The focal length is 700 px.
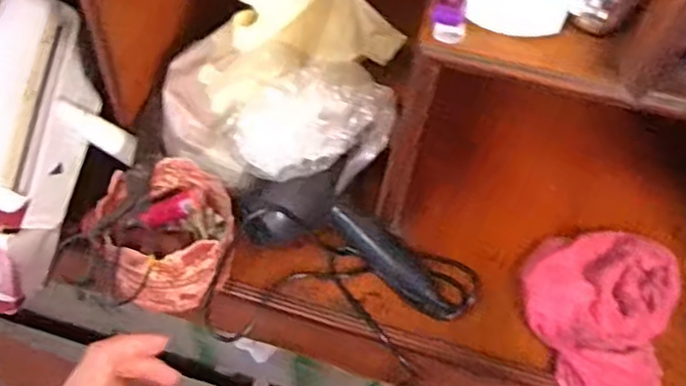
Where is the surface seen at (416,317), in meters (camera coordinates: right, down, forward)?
(0.070, 0.123, 0.701)

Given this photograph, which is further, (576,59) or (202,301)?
(202,301)

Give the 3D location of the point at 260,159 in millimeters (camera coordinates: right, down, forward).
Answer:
(-79, -32, 663)

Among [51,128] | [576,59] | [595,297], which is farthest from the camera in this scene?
[595,297]

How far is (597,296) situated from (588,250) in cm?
5.9

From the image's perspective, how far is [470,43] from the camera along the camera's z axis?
520 millimetres

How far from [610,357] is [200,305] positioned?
0.381 meters

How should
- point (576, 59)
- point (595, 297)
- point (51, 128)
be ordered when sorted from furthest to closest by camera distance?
point (595, 297) → point (51, 128) → point (576, 59)

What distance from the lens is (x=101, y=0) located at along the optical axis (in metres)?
0.641

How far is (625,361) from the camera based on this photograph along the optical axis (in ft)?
2.182

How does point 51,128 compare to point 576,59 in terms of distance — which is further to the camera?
point 51,128

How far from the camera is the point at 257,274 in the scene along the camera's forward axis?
0.717m

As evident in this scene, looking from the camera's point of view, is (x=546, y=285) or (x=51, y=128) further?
(x=546, y=285)

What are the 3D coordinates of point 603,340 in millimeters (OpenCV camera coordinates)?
(237, 136, 674)

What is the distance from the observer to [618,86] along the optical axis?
506 mm

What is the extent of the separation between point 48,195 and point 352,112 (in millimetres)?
292

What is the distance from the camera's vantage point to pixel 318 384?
101.1cm

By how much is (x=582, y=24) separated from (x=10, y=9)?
0.517 m

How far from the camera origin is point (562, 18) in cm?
51.3

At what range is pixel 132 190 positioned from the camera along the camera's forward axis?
653mm

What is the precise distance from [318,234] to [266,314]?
130 millimetres

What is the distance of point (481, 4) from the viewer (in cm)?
51.8

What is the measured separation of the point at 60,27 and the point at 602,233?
0.605 m
